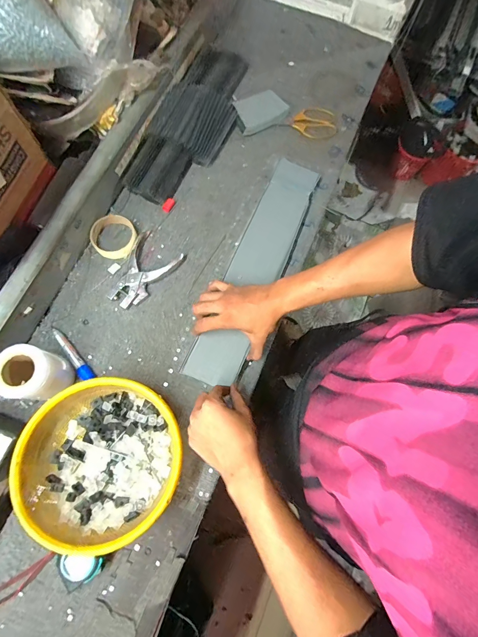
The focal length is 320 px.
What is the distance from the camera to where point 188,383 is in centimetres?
57.8

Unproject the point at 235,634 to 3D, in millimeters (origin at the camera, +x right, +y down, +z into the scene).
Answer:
(-14, 1192, 1205)

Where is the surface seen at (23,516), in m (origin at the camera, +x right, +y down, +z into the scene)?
(-0.283, 0.260, 0.419)

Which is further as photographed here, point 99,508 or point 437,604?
point 99,508

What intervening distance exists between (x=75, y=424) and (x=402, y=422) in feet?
1.612

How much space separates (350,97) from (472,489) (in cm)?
88.0

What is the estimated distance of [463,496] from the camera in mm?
196

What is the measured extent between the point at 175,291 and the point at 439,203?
44.5cm

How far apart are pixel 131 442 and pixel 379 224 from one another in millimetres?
1632

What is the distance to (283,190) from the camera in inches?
26.89

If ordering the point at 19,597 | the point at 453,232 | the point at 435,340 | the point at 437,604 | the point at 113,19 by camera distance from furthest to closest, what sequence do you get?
the point at 113,19 → the point at 19,597 → the point at 453,232 → the point at 435,340 → the point at 437,604

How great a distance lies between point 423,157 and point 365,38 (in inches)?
38.87

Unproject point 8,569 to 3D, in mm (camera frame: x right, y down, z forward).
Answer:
(-348, 380, 483)

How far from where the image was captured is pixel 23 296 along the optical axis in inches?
21.19

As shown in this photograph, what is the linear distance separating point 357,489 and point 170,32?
0.910 meters

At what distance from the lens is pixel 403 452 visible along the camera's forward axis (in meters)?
0.250

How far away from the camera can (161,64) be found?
2.093 feet

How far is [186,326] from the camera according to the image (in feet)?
1.977

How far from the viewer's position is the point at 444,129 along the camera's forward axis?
156.6 cm

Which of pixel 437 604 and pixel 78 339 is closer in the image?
pixel 437 604

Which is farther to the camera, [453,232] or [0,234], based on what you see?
[0,234]

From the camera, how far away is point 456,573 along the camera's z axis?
7.13 inches

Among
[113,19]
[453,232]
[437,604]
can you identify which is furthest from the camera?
[113,19]
